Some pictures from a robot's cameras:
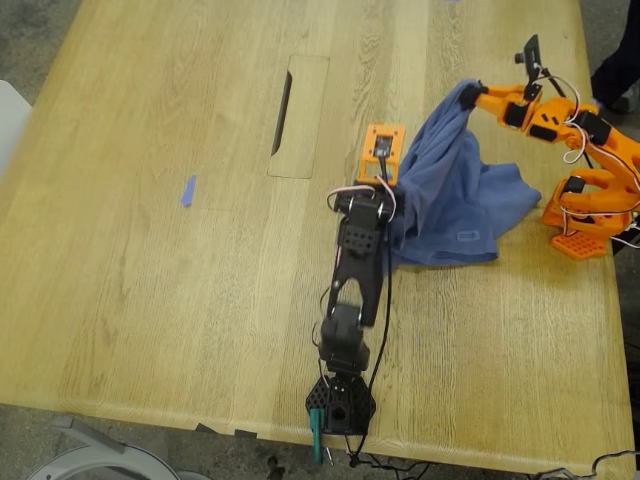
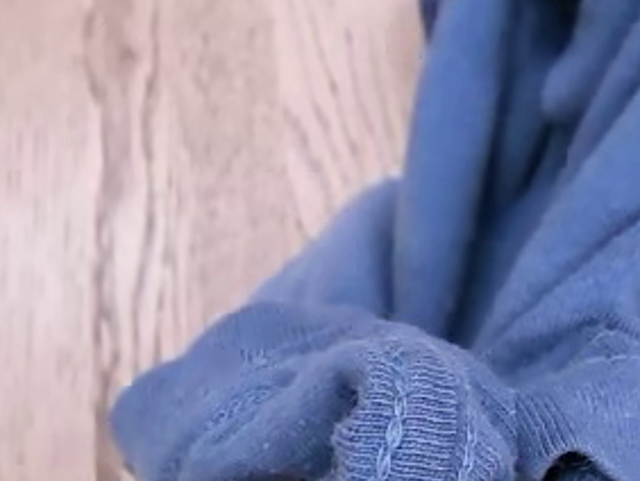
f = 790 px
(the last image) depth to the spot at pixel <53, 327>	298 millimetres.
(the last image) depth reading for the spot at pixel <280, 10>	336 millimetres.
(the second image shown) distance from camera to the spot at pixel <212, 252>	305 millimetres.
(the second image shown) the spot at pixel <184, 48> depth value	330 millimetres.
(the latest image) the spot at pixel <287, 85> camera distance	326 millimetres.
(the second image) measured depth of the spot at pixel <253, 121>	321 millimetres.
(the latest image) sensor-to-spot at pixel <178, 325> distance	297 millimetres.
